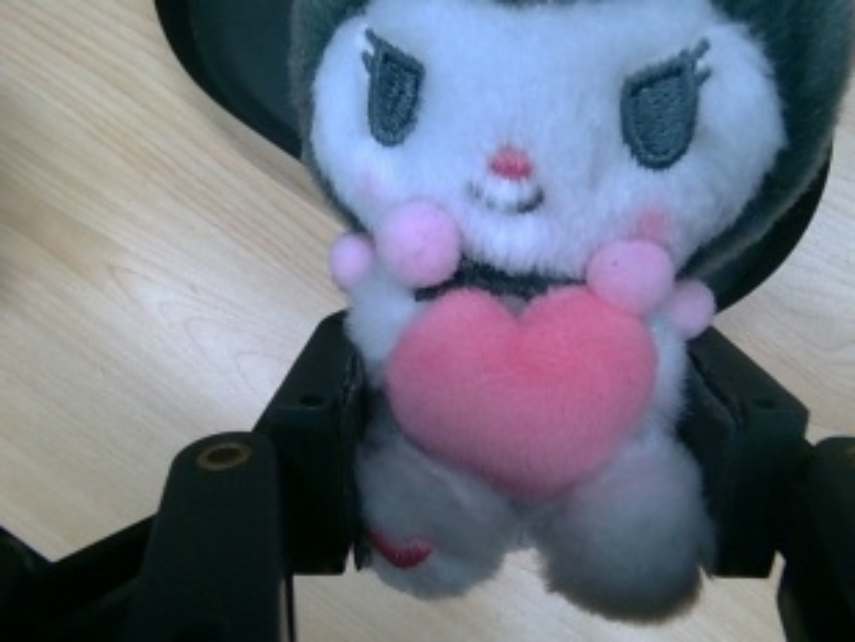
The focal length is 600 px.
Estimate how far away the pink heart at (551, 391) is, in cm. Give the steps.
Physical size ≈ 3.0 cm
Endpoints: (414, 324), (630, 431)
Apparent size = √((630 − 414)² + (431 − 324)²) = 241 px
Distance = focal length × physical size / apparent size = 600 × 3.0 / 241 = 7.5 cm
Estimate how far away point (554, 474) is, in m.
0.072
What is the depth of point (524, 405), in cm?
7.0
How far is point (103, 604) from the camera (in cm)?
6.2
